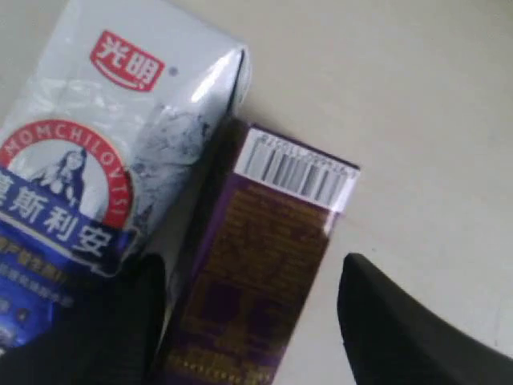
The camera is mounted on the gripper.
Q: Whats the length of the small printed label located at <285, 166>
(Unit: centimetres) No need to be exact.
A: Approx. 3 cm
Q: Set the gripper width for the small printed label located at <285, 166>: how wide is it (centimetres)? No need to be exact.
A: Approx. 1 cm
